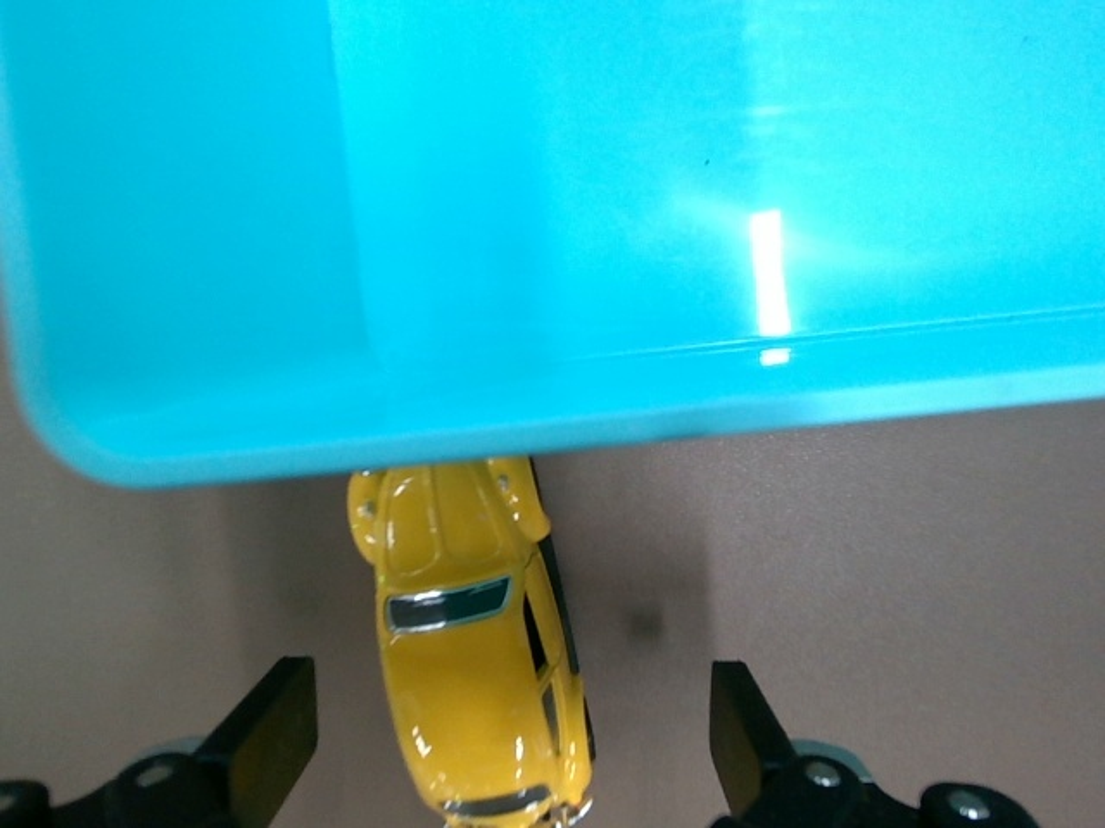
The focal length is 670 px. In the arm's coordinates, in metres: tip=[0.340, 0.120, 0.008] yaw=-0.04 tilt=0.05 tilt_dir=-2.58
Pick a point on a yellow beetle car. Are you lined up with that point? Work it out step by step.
Yellow beetle car: pixel (477, 664)
Where the gripper would land: (515, 674)
Offset right in the picture ≈ -0.006 m
Offset up in the picture ≈ 0.013 m
Picture right, in the arm's axes = (cos(yaw), sin(yaw)) = (cos(-0.04), sin(-0.04)) = (0.999, -0.040)
Picture up, in the arm's axes = (-sin(yaw), cos(yaw)) = (0.040, 0.999)
Move = offset right · picture right + offset up · picture up = -0.006 · (0.999, -0.040) + 0.013 · (0.040, 0.999) = (-0.005, 0.013) m
Target = tip + move = (0.340, 0.120) + (-0.005, 0.013) = (0.335, 0.133) m
Length of the move = √((-0.005)² + 0.013²) = 0.014 m
Lined up (within 0.02 m)? 0.014 < 0.02, so yes
